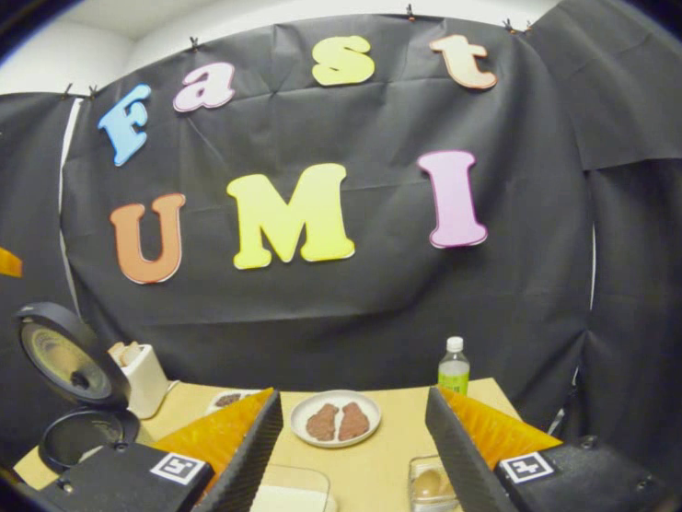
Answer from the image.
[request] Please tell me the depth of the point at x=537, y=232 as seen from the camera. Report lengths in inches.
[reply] 29.1 in.
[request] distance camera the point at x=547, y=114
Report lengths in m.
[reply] 0.701 m.
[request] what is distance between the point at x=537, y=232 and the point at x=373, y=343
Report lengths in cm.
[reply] 62.3 cm.
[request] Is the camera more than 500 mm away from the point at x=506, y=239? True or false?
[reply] True.
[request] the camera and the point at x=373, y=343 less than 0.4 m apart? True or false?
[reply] False.
